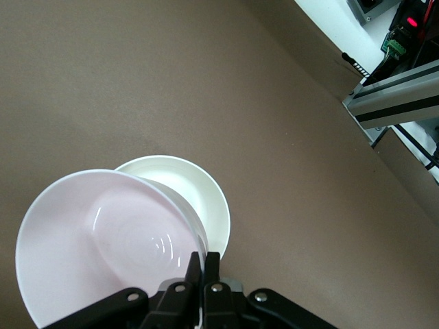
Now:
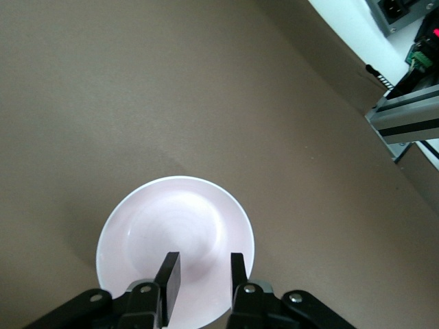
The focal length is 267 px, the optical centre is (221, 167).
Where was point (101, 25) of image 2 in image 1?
[81, 16]
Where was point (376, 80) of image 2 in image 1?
[353, 68]
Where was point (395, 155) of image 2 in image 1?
[372, 140]
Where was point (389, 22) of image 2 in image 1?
[365, 11]
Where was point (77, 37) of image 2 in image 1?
[57, 28]
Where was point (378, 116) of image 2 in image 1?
[355, 102]
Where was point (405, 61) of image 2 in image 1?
[381, 49]
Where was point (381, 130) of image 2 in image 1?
[357, 116]
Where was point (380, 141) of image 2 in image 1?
[357, 126]
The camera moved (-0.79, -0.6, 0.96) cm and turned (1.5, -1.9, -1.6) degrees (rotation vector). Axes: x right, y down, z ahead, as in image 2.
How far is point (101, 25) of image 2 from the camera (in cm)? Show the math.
In image 1: (81, 16)
Lens distortion: small
Without the rotation = (81, 16) rotated by (-1.5, 1.9, 1.6) degrees = (98, 24)
Shift in x = 98 - 101 = -3 px, too small to triangulate
Depth ≈ 24.3 cm
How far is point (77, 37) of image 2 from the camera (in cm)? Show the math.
In image 1: (57, 28)
Lens distortion: small
Without the rotation = (57, 28) rotated by (-1.5, 1.9, 1.6) degrees = (75, 35)
Shift in x = 75 - 77 = -2 px, too small to triangulate
Depth ≈ 23.8 cm
